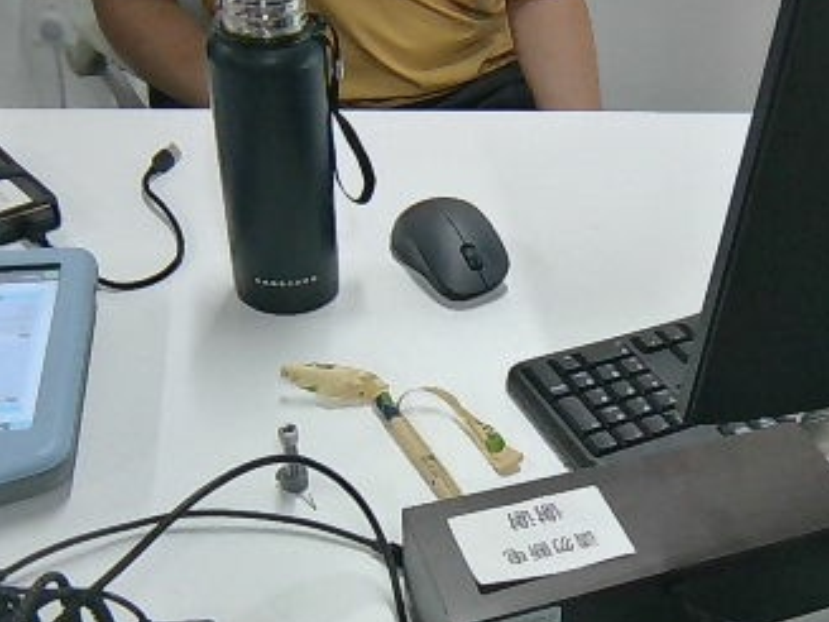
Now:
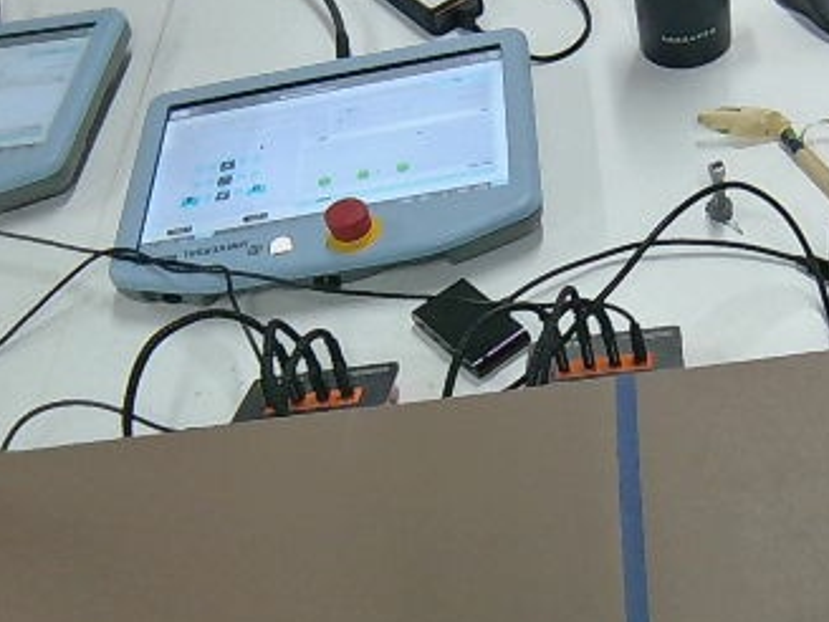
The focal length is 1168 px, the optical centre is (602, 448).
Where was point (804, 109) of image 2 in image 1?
[406, 374]
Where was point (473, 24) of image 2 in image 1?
[43, 237]
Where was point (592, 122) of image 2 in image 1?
[162, 363]
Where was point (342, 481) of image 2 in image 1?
out of view
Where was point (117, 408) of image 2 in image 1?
out of view
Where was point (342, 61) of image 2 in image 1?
out of view
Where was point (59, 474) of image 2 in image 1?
out of view
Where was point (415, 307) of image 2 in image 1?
out of view
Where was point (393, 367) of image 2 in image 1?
out of view
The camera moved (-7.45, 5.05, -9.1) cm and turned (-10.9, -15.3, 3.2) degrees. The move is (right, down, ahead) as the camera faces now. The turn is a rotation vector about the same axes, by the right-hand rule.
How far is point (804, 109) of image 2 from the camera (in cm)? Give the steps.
Match in image 1: (406, 374)
Lens distortion: small
Corrected for the turn = (406, 374) rotated by (10.9, 15.3, -3.2) degrees = (709, 149)
Shift in x = 709 - 804 = -95 px
Pixels from centre = 709 - 602 = 107 px
Depth = (focal length × move right - pixels from centre × move ahead) / shift = (1168 × (-7.45) - 107 × (-9.1)) / (-95) = (-8701.6 - (-973.7)) / (-95) = -7727.9 / (-95) = 81.3 cm
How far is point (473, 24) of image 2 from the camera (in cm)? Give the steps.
Match in image 1: (43, 237)
Lens distortion: small
Corrected for the turn = (43, 237) rotated by (10.9, 15.3, -3.2) degrees = (357, 48)
Shift in x = 357 - 473 = -116 px
Pixels from centre = 357 - 602 = -245 px
Depth = (focal length × move right - pixels from centre × move ahead) / shift = (1168 × (-7.45) - (-245) × (-9.1)) / (-116) = (-8701.6 - 2229.5) / (-116) = -10931.1 / (-116) = 94.2 cm
